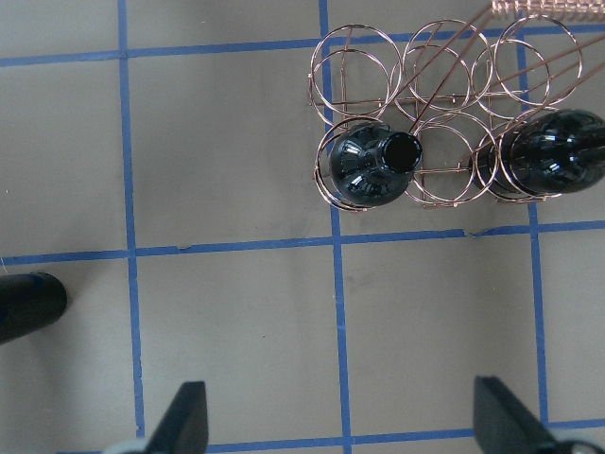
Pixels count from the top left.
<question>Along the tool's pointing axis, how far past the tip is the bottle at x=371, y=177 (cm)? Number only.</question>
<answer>19.0</answer>
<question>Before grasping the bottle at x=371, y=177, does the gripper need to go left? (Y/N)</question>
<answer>N</answer>
